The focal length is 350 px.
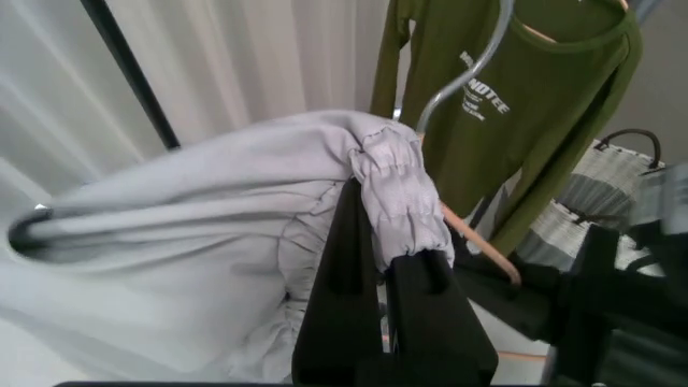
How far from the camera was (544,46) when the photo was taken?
48.6cm

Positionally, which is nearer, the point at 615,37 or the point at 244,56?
the point at 615,37

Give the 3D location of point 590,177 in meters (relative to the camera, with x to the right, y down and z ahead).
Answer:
(0.800, -0.059, 1.103)

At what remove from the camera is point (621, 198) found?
42.07 inches

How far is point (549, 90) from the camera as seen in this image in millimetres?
523

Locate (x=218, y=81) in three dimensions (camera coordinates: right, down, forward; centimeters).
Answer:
(-44.0, -41.2, 124.0)

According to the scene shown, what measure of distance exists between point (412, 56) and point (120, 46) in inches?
17.77

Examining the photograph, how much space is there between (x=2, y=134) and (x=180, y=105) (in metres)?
0.54

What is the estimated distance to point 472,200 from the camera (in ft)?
2.67

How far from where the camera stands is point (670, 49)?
4.171 feet

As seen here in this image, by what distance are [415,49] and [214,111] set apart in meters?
0.95

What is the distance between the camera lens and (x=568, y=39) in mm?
462

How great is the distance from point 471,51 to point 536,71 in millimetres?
108

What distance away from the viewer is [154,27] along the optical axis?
3.338 ft

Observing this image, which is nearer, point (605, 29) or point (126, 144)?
point (605, 29)

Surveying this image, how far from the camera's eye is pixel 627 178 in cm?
102.8

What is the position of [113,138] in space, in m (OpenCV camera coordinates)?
(-0.843, -0.215, 1.271)

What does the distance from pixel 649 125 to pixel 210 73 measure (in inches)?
66.32

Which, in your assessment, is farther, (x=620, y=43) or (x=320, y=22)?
(x=320, y=22)

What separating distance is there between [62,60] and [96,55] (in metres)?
0.09

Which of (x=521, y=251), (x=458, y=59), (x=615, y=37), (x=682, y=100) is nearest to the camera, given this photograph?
(x=615, y=37)

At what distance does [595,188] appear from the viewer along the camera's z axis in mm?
1119

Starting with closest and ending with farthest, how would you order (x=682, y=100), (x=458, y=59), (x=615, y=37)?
(x=615, y=37)
(x=458, y=59)
(x=682, y=100)
